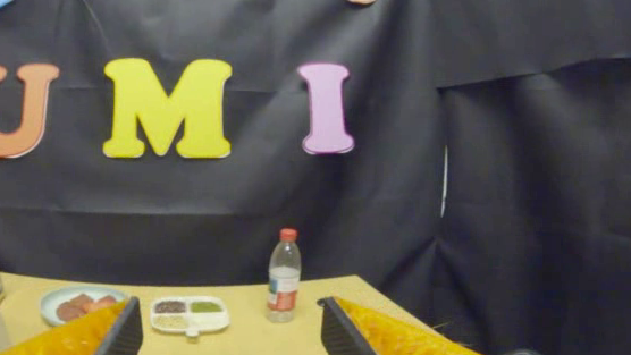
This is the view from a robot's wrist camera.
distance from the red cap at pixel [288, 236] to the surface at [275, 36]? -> 71.5cm
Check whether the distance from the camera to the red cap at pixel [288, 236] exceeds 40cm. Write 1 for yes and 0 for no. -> 1
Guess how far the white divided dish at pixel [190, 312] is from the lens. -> 69.5cm
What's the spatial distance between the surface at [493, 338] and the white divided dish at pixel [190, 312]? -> 95.1cm
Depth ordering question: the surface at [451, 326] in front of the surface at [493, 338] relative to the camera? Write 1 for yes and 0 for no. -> 0
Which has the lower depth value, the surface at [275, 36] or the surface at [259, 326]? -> the surface at [259, 326]
